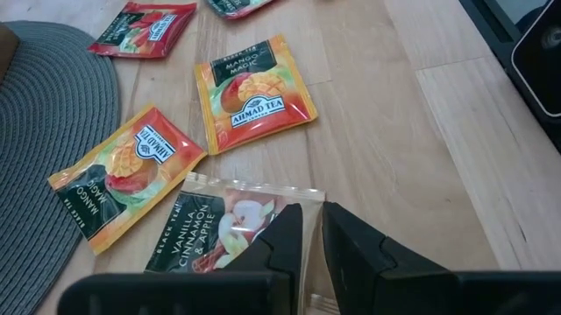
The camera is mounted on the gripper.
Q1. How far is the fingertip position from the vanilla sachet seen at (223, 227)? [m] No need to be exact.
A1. About 0.05 m.

